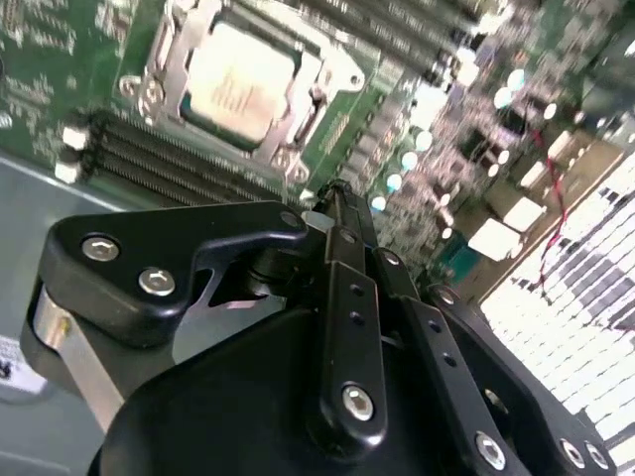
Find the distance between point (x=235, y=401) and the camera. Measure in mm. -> 63 millimetres
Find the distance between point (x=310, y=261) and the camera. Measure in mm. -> 114 millimetres
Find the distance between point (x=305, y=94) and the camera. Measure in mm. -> 188 millimetres
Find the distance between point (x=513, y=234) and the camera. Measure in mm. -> 202 millimetres
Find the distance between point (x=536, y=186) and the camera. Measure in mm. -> 204 millimetres
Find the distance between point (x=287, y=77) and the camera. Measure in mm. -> 183 millimetres
